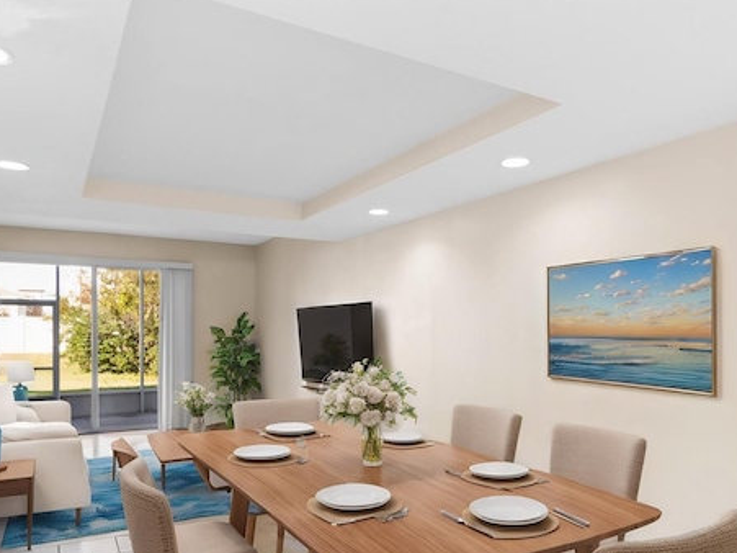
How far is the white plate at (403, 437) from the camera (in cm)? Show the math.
Endpoints: (382, 438), (424, 438)
True span ~ 20.5 cm
Apparent span = 424 - 382 = 42 px
Focal length ~ 570 px
Depth = focal length * true span / apparent span = 570 * 20.5 / 42 = 278.2 cm
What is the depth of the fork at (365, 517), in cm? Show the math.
Endpoints: (328, 519), (407, 513)
True span ~ 23.6 cm
Apparent span = sqrt((407 - 328)**2 + (519 - 513)**2) = 79 px
Depth = focal length * true span / apparent span = 570 * 23.6 / 79 = 170.3 cm
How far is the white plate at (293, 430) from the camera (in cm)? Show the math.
Endpoints: (263, 429), (316, 429)
True span ~ 26.9 cm
Apparent span = 316 - 263 = 53 px
Depth = focal length * true span / apparent span = 570 * 26.9 / 53 = 289.3 cm
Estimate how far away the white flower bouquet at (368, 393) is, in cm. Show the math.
Endpoints: (320, 394), (415, 393)
True span ~ 37.3 cm
Apparent span = sqrt((415 - 320)**2 + (394 - 393)**2) = 95 px
Depth = focal length * true span / apparent span = 570 * 37.3 / 95 = 223.8 cm
